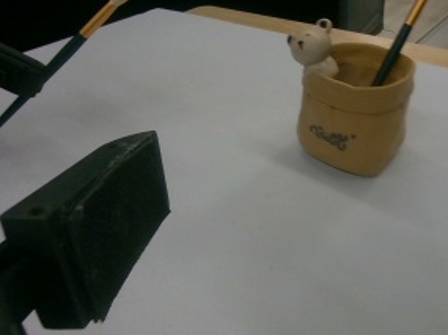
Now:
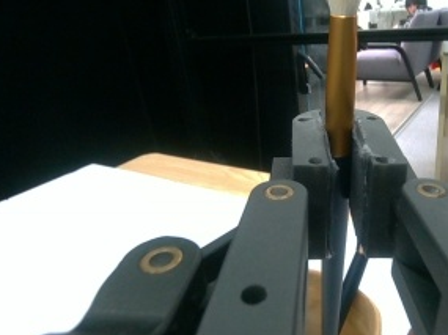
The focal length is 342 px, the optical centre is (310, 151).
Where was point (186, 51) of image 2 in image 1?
out of view
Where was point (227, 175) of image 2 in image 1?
[279, 24]
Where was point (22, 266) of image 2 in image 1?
[130, 68]
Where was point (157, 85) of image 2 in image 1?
out of view
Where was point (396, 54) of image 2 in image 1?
out of view
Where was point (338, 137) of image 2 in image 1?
moved
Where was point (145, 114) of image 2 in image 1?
out of view
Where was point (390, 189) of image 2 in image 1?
on the gripper
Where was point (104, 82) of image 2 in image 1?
out of view
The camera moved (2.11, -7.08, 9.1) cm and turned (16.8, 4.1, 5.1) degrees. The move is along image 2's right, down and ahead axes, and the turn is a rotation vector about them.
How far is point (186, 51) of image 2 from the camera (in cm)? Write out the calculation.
Match in image 1: out of view, so can't triangulate
Depth by eye ≈ 136.2 cm
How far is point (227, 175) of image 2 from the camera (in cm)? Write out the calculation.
Match in image 1: (279, 24)
Lens distortion: small
Without the rotation = (279, 24) rotated by (-16.8, -4.1, -5.1) degrees = (250, 133)
Parallax in y = 133 − 175 = -42 px
Pixels from centre = 133 − 151 = -18 px
Depth = (focal length × move down − pixels from centre × move ahead) ÷ parallax = (342 × (-7.08) − (-18) × 9.1) ÷ (-42) = (-2421.36 − (-163.8)) ÷ (-42) = -2257.56 ÷ (-42) = 53.8 cm
